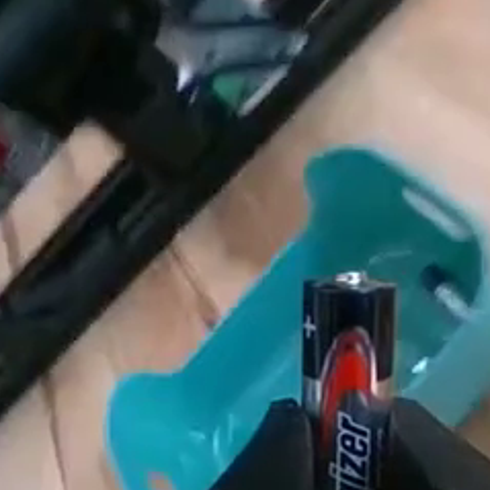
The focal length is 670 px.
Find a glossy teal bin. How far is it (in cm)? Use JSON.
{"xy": [386, 230], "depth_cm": 28.7}
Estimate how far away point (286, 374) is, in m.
0.298
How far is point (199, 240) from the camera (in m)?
0.373
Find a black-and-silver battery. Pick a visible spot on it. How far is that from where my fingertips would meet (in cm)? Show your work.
Where the fingertips would meet: pixel (345, 433), depth: about 10.9 cm
Black-and-silver battery: pixel (349, 308), depth: about 9.0 cm
Forward = object depth - fingertip depth = 9.0 - 10.9 = -1.9 cm
Right of the fingertips: about -0.1 cm
Down from the fingertips: about -2.0 cm
Straight-line distance = sqrt(forward^2 + right^2 + down^2) = sqrt((-1.9)^2 + (-0.1)^2 + (-2.0)^2) = 2.8 cm
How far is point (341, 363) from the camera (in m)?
0.091
